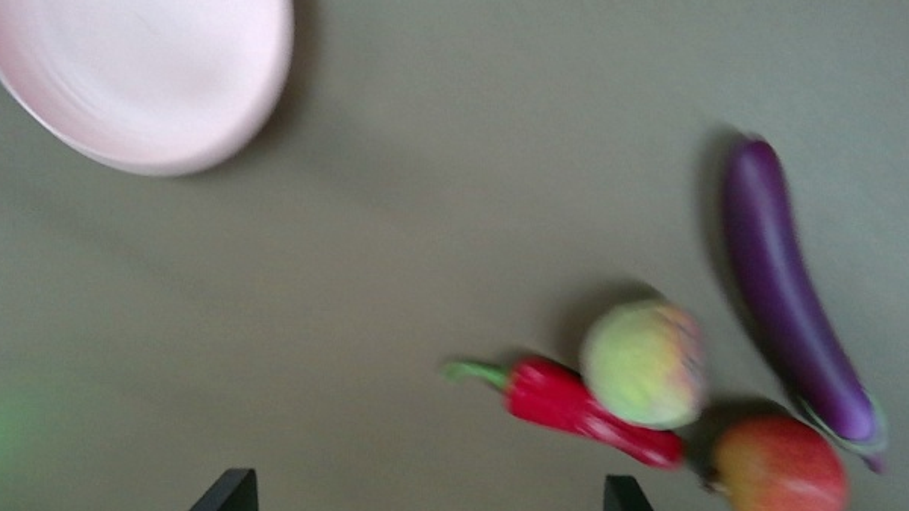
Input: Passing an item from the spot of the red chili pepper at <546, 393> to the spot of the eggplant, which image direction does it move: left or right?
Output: right
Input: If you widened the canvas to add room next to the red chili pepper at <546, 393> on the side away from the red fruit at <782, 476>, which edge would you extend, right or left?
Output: left
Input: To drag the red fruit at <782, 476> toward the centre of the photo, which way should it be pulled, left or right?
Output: left
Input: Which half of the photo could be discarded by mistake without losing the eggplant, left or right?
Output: left
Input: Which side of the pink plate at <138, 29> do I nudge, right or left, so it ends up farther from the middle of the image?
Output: right
